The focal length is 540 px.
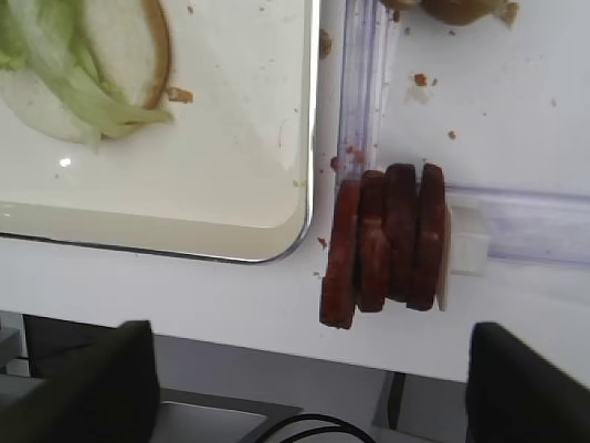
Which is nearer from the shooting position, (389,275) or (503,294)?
(389,275)

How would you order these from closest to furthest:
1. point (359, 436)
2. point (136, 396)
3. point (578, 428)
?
point (578, 428)
point (136, 396)
point (359, 436)

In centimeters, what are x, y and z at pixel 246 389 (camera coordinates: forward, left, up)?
(54.6, 4.8, -16.8)

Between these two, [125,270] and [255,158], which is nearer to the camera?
[255,158]

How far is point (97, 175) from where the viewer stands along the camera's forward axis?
0.285 m

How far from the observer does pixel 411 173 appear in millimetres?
214

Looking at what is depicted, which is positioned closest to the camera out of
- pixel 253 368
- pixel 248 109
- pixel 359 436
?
pixel 248 109

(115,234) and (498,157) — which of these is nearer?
(498,157)

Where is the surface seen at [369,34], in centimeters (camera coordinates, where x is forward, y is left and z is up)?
(23.6, -3.3, 8.2)

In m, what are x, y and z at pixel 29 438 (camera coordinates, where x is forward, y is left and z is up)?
(0.075, 0.036, -0.029)

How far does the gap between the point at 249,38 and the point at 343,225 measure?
0.351 feet

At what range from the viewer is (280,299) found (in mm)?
286

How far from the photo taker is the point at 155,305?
305 millimetres

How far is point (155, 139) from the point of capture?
271 millimetres

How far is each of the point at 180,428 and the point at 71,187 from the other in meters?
0.316

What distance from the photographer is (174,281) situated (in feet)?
0.974

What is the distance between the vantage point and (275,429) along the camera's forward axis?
41.6cm

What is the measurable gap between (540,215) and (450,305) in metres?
0.061

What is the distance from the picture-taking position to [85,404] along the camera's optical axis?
8.8 cm

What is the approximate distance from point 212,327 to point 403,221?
14.4cm

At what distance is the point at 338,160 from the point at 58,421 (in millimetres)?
192

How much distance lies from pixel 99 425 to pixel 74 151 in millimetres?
218

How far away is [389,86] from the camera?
0.240 m
